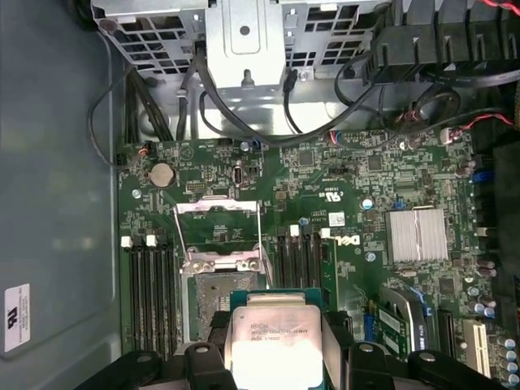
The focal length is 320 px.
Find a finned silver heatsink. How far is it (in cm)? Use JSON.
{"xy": [418, 240], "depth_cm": 25.6}
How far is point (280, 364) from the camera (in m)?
0.15
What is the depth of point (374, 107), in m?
0.28
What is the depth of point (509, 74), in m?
0.18
